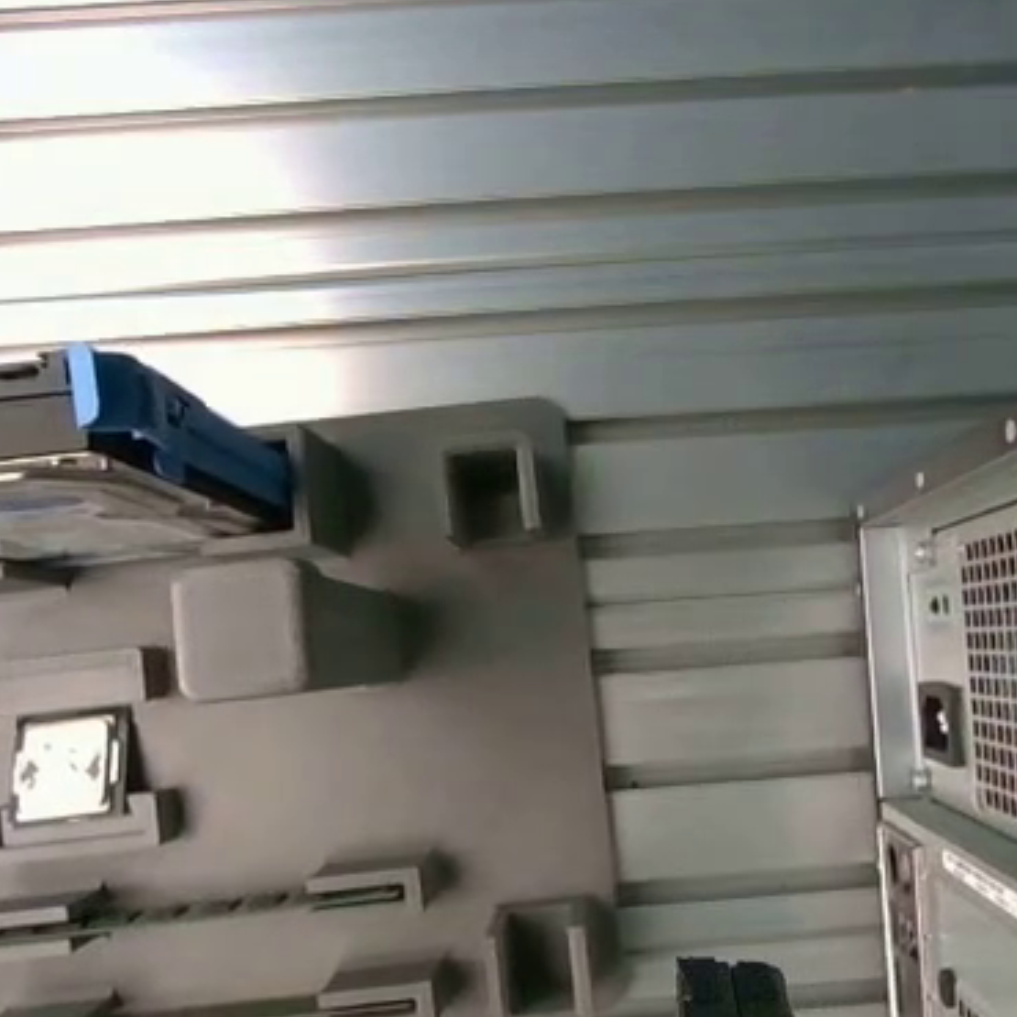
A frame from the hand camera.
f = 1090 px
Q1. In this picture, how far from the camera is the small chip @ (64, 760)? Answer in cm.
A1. 35.1 cm

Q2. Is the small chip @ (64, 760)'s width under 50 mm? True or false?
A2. True

